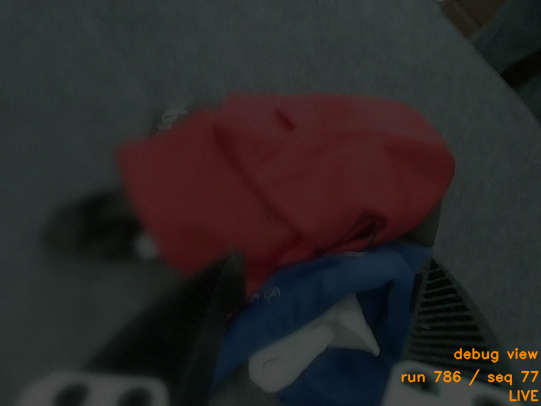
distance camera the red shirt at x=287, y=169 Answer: approx. 0.254 m
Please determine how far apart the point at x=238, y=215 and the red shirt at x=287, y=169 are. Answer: approx. 0.045 m
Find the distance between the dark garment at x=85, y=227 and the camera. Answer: approx. 0.265 m
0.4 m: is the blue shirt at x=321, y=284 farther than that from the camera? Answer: no
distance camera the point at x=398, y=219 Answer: approx. 0.251 m
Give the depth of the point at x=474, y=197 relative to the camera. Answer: approx. 0.353 m
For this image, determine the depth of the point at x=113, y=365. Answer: approx. 0.081 m
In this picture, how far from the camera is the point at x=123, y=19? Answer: approx. 0.330 m
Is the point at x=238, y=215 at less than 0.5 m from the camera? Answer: yes
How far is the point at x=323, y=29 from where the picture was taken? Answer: approx. 0.361 m
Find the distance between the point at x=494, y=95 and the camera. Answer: approx. 0.379 m
